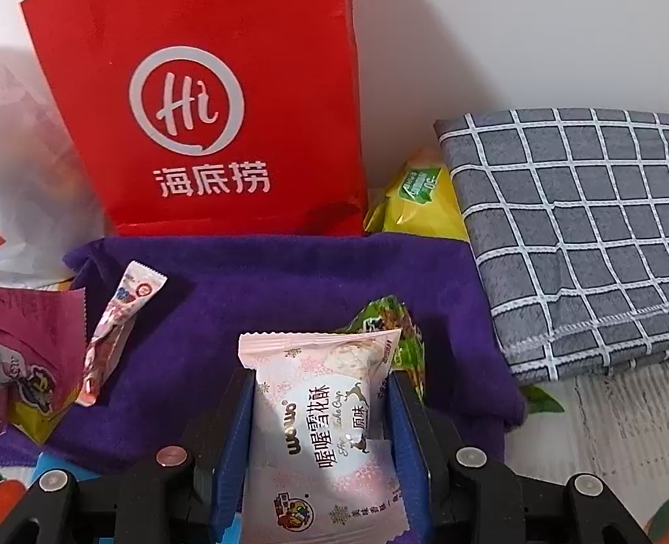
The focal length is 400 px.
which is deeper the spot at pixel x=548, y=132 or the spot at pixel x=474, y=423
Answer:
the spot at pixel x=548, y=132
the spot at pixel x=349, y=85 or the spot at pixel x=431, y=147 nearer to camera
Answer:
the spot at pixel x=349, y=85
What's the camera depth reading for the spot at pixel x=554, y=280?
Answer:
roughly 25.5 cm
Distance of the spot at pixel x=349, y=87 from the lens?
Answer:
roughly 23.4 cm
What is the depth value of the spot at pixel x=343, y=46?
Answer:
roughly 21.3 cm
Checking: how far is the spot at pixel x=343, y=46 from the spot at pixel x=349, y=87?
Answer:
roughly 2.8 cm
